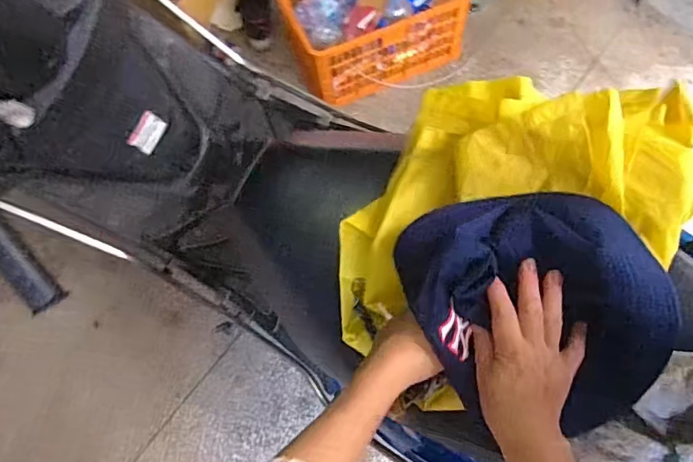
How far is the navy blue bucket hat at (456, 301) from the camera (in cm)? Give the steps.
Endpoints: (409, 310), (679, 310)
True span ≈ 24.8 cm
Span in pixels = 679 − 409 = 270 px
Focal length ≈ 520 px
Distance from the camera = focal length × true span / span in pixels = 520 × 24.8 / 270 = 47.8 cm
